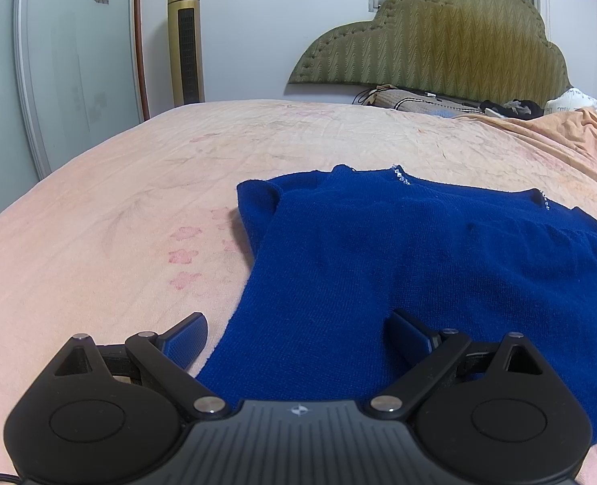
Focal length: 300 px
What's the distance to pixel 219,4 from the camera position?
100.1 cm.

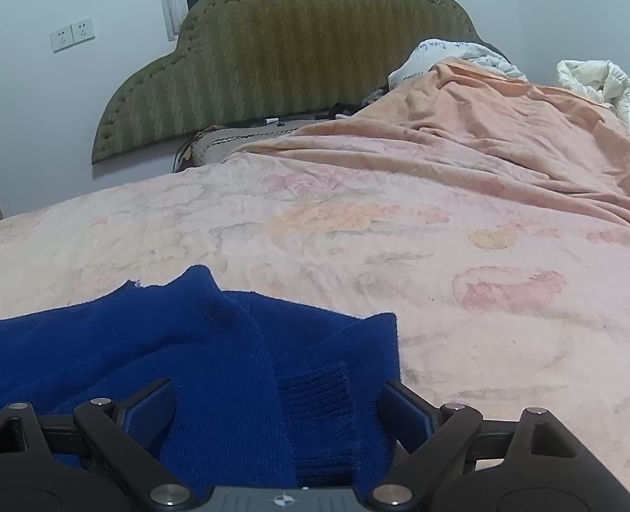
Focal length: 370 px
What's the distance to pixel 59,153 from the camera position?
113.0 cm.

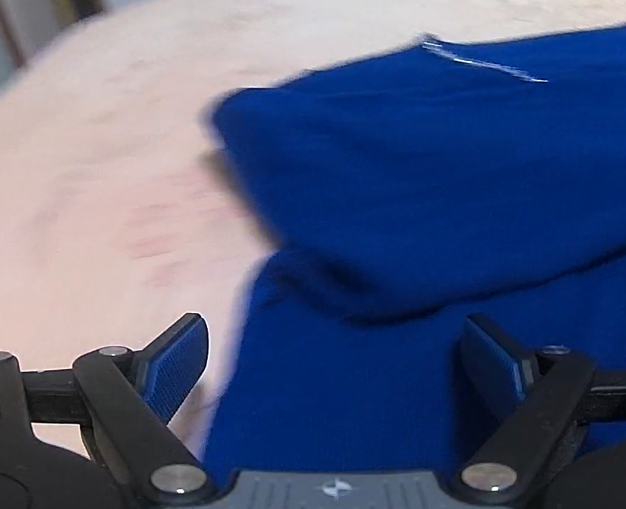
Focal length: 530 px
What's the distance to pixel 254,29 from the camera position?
44.8 cm.

